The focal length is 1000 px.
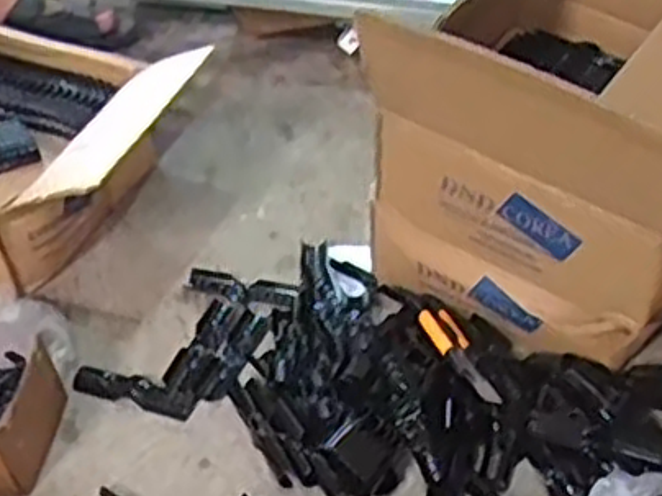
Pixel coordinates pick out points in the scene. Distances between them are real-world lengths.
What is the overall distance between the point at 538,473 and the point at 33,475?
0.48 metres

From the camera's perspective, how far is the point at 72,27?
147.9cm

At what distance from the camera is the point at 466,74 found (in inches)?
32.54

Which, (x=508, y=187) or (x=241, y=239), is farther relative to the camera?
(x=241, y=239)

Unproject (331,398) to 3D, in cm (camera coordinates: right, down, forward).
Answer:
(0.1, 14.8, 97.1)

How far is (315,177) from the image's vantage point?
4.203ft

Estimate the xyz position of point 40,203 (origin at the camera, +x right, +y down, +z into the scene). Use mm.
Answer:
(-300, -43, 1087)

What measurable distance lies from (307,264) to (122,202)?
0.24 m

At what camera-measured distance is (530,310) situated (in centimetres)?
99.8

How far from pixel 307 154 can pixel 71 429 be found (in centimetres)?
48.2

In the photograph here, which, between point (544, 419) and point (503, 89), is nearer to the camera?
point (503, 89)

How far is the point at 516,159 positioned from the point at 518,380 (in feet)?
0.82

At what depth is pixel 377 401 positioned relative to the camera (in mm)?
950

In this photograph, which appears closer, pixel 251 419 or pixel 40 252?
pixel 251 419

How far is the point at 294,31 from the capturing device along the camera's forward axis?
1.49 meters

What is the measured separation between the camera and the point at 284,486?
0.95 m

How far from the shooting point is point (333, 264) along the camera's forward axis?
1.16m

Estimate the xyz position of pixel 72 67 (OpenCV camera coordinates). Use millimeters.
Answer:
(-311, -217, 1287)

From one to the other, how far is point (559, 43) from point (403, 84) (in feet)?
0.87

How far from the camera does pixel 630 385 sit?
975mm

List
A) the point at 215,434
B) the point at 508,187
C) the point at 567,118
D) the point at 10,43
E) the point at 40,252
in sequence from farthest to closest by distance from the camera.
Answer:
the point at 10,43 > the point at 40,252 > the point at 215,434 > the point at 508,187 > the point at 567,118

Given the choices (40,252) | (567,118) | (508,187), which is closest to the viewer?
(567,118)

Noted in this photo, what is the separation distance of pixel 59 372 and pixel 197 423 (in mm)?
156
